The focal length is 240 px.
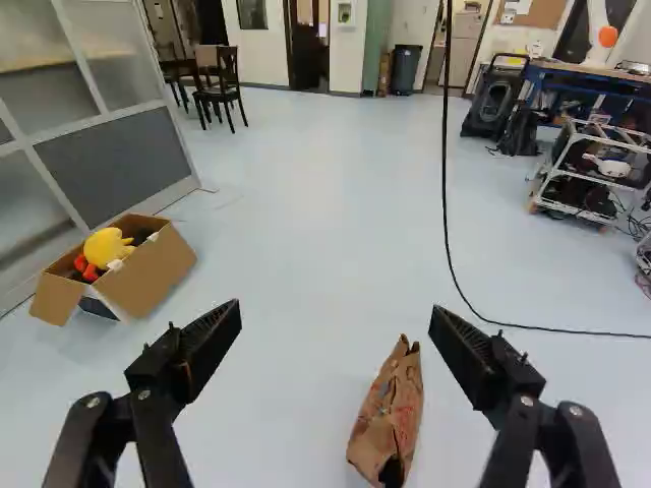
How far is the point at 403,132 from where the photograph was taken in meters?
3.604

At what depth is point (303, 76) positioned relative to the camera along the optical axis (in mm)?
6124

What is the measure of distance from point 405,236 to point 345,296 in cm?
69.3

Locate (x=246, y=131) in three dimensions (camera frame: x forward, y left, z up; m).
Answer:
(3.429, 1.245, 1.702)

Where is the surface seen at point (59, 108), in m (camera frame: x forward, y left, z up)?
(1.044, 1.236, 0.645)

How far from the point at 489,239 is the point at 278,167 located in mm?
2033

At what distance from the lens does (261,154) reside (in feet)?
9.142

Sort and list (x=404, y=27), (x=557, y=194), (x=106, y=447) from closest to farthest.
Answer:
(x=106, y=447), (x=557, y=194), (x=404, y=27)

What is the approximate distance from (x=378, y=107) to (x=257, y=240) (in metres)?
4.634

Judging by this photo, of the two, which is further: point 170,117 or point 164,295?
point 170,117

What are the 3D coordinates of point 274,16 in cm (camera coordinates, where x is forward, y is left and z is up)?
(532.7, 134.9, 522.2)

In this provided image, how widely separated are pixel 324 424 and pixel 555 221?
226.1 cm

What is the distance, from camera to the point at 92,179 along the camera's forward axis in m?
1.311

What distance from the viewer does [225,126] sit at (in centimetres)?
358.5

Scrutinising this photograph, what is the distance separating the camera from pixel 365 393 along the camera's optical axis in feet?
3.061

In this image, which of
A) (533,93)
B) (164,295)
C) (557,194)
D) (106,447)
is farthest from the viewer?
(533,93)

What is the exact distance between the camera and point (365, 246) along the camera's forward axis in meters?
1.598

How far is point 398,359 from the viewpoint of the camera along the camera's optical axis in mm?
709

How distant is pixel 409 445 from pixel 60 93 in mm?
1956

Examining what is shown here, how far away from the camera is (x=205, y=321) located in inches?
5.66

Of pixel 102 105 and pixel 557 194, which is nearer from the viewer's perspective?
pixel 102 105

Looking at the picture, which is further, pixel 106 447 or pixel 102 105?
pixel 102 105

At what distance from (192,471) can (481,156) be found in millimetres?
3712
